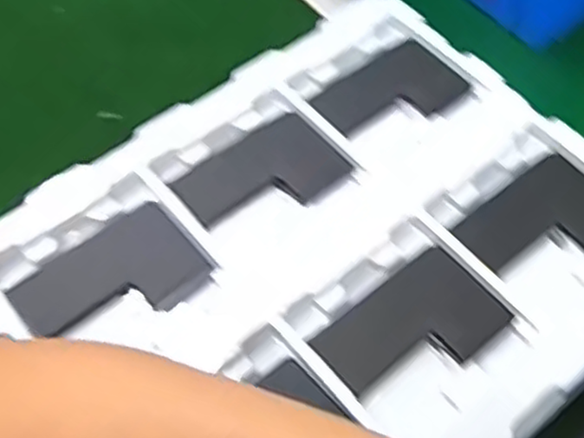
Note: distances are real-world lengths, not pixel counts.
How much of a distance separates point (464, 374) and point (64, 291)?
0.220m

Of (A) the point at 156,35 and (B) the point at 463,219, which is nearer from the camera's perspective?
(B) the point at 463,219

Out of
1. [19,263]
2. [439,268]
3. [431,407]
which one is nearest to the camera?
[431,407]

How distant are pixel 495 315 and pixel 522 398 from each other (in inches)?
1.90

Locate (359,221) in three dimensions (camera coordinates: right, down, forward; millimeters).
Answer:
(39, 2, 394)

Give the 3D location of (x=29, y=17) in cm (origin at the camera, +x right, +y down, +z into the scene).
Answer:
(-17.8, -13.9, 53.1)

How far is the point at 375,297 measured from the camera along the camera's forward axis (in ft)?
1.207

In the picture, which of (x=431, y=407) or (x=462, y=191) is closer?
(x=431, y=407)

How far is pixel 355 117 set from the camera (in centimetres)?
44.3

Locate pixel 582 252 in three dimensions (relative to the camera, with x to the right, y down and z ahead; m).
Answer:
(0.162, 0.019, 0.364)

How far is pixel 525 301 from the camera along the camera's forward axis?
1.158 feet

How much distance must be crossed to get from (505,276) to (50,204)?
261 mm

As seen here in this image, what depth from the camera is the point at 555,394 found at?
31.9cm

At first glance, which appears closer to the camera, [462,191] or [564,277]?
[564,277]

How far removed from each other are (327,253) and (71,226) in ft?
0.481

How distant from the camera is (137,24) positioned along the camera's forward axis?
525 millimetres

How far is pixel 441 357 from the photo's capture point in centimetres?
34.4

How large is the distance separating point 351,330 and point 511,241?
0.105 metres

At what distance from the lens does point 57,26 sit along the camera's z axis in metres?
0.523

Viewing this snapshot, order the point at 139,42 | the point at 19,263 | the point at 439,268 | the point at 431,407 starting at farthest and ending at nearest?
the point at 139,42 → the point at 19,263 → the point at 439,268 → the point at 431,407

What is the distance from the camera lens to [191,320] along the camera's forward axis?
374mm

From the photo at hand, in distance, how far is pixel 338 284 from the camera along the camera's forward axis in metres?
0.371

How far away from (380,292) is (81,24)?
0.300 metres
